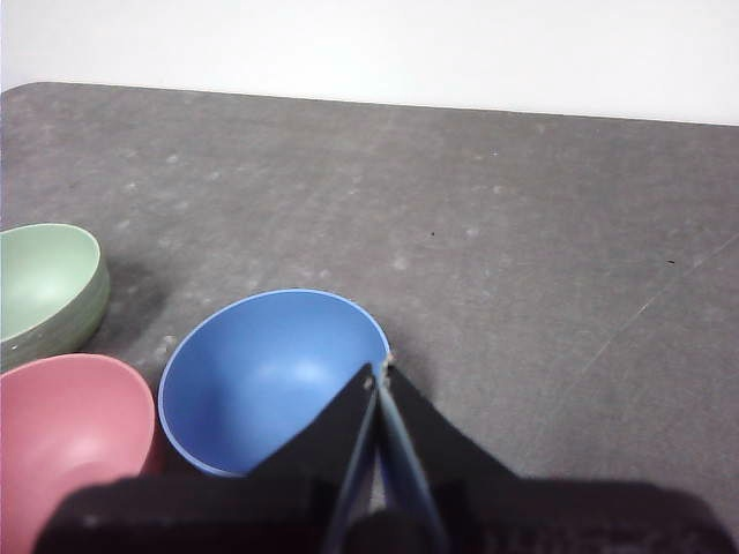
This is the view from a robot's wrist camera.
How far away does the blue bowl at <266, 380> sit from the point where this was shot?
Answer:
approx. 40.2cm
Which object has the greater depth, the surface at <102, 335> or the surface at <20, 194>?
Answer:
the surface at <20, 194>
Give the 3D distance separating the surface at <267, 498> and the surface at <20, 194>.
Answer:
approx. 73.8cm
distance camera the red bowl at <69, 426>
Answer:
approx. 38.6cm
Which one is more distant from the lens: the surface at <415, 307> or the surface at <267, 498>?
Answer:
the surface at <415, 307>
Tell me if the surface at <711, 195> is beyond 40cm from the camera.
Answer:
yes
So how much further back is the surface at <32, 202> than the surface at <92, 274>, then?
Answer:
approx. 21.2cm
